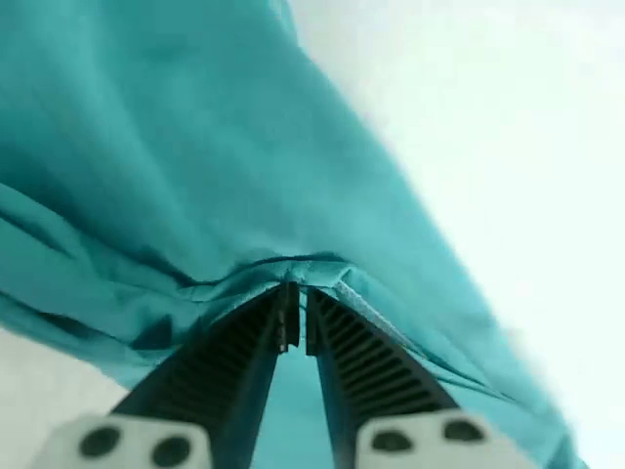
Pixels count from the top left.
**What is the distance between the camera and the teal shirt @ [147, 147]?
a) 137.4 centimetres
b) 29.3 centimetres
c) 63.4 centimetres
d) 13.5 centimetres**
d

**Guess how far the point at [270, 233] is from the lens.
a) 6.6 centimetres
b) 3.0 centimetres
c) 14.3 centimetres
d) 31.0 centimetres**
c

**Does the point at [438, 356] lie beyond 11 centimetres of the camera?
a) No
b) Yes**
b

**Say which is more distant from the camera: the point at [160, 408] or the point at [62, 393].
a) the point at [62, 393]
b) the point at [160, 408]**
a

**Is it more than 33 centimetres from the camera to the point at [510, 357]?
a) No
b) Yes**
a

